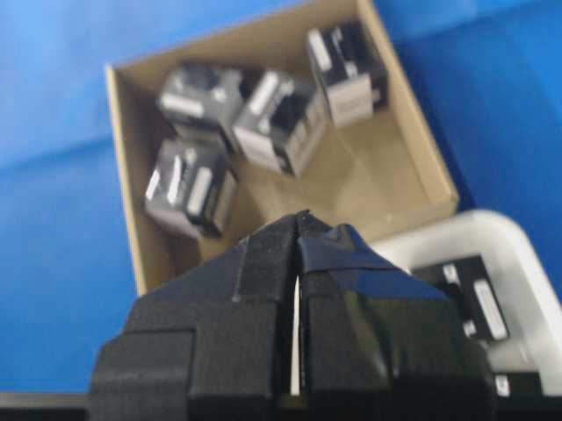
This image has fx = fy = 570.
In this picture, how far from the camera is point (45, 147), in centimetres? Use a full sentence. Measured from the camera, point (45, 147) is 52.8 cm away.
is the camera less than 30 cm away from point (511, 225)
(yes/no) No
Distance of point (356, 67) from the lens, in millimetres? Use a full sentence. Looking through the camera, point (356, 67) is about 441 mm away.
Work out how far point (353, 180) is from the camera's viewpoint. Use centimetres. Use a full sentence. Point (353, 180) sits 45.9 cm from the camera.
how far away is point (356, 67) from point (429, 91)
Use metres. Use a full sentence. The actual distance between point (429, 91) and point (356, 67) is close to 0.077 m.
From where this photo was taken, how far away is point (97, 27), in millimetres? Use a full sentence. Point (97, 27) is at a depth of 575 mm.
